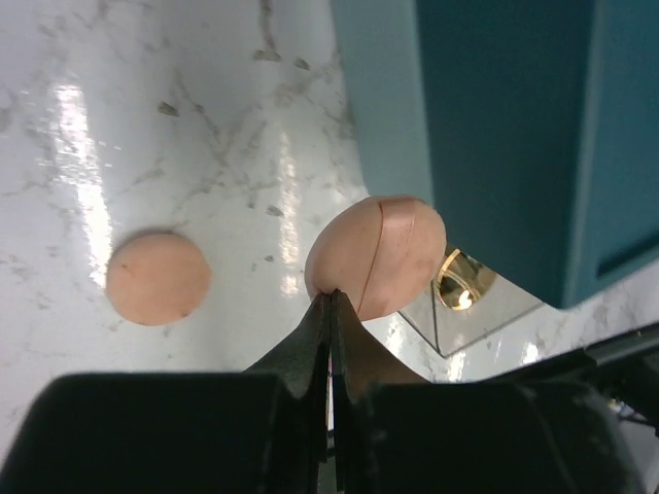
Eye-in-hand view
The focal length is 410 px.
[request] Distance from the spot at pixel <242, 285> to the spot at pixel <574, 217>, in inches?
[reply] 8.1 inches
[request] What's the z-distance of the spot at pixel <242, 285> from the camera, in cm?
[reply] 27.5 centimeters
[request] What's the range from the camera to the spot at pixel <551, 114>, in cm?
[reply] 11.8 centimeters
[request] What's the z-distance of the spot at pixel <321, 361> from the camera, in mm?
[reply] 85 millimeters
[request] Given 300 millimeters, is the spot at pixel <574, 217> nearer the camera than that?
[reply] Yes
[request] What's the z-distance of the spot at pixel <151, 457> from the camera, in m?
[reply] 0.030 meters
